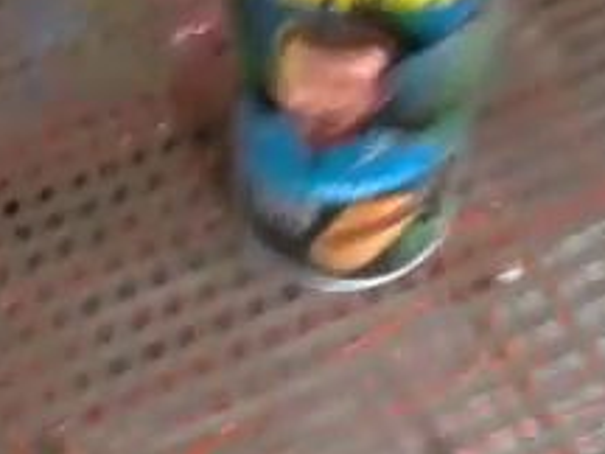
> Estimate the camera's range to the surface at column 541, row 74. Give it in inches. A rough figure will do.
~14 inches
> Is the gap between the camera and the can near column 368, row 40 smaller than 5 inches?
no
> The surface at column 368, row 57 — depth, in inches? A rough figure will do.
~8 inches
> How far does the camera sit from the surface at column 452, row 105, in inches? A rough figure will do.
~9 inches
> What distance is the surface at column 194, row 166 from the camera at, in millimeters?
~319 millimeters
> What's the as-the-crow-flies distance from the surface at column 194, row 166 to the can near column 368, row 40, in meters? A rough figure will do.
~0.12 meters
